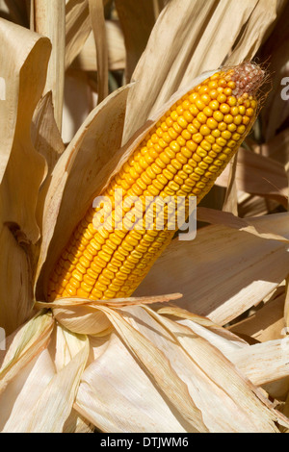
How wide do my fingers need to spread to hold the corn cob?
1: 0.047 m 2: 0.030 m 3: 0.072 m
1
What's the spatial distance between the corn cob located at <162, 176> and the dried corn leaf located at <81, 174>?
1: 0.060 m 2: 0.037 m
1
What's the biggest dimension of the corn cob?
1: 0.106 m 2: 0.300 m 3: 0.178 m 4: 0.063 m
3
Give me the depth of the dried corn leaf located at <81, 174>.
1: 0.181 m 2: 0.310 m 3: 0.106 m 4: 0.530 m
4
